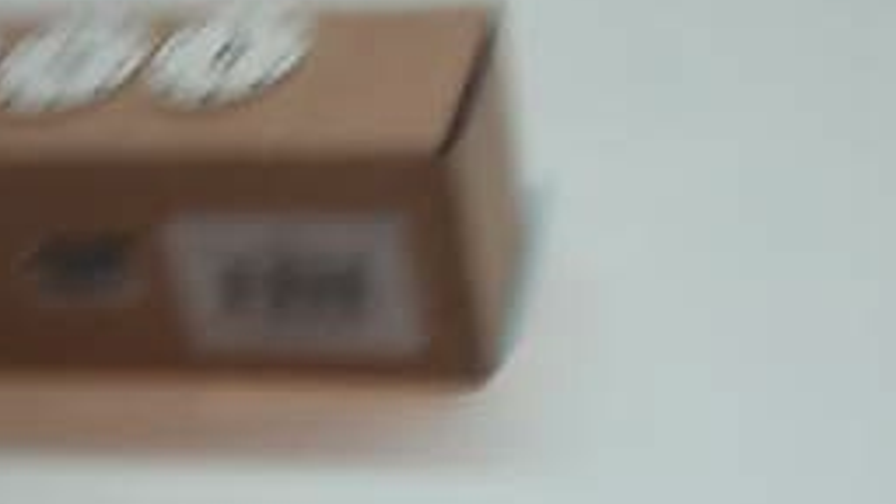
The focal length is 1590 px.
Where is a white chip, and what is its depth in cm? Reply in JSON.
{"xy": [239, 50], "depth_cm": 38.5}
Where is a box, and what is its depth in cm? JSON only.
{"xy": [327, 218], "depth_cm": 36.3}
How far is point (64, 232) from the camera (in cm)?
38.3
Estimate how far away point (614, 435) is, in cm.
36.7
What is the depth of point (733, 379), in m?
0.375
